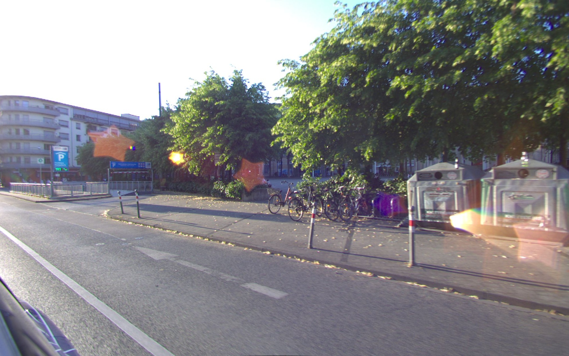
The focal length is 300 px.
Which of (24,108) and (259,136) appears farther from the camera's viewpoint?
(24,108)

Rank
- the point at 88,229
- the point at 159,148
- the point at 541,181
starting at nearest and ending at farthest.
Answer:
the point at 541,181, the point at 88,229, the point at 159,148

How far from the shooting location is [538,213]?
18.8 feet

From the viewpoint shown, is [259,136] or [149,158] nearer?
[259,136]

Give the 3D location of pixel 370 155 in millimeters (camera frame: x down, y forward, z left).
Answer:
(-699, 9797, -2992)

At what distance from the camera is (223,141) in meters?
16.8

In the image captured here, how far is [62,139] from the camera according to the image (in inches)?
2669

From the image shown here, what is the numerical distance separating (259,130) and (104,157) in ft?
117

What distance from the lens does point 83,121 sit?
71.8 metres

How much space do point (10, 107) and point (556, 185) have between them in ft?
267

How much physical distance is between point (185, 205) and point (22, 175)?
62.8 m

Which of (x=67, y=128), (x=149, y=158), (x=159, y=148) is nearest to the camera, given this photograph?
(x=159, y=148)

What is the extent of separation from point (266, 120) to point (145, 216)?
8394 mm

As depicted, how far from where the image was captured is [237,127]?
55.3 ft

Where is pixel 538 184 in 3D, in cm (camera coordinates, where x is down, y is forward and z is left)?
(13, 568, -496)

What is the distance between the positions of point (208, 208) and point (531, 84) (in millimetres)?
12006

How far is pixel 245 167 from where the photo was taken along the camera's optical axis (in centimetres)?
1636

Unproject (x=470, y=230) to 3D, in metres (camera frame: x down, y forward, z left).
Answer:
(1.18, 6.71, -4.32)

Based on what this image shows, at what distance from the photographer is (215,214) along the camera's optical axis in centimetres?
1140

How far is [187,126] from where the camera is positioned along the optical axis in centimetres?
1953

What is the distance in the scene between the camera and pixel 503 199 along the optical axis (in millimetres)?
6080

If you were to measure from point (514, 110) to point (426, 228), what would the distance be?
3.52m

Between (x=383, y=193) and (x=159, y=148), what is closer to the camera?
(x=383, y=193)
